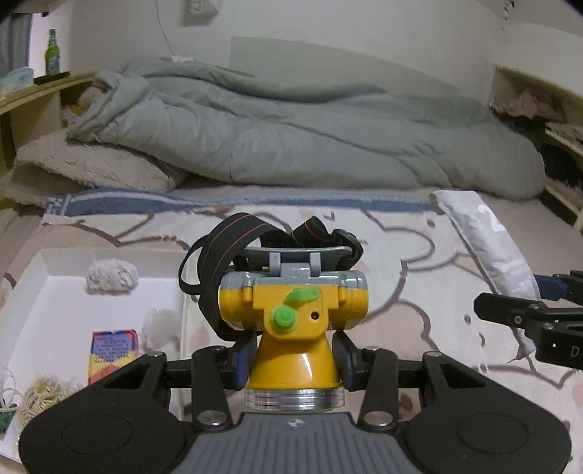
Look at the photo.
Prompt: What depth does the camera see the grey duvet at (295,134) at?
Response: 71.1 cm

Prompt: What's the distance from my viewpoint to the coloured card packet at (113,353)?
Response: 25.0 cm

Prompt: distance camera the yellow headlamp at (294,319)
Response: 10.4 cm

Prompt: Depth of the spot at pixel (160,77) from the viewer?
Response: 68.1 cm

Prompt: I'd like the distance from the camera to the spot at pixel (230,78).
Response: 79.0 cm

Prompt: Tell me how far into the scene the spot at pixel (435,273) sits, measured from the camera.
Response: 46.9 cm

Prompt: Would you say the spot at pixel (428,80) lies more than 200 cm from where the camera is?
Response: No

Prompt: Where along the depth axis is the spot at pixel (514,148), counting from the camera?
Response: 90.9 cm

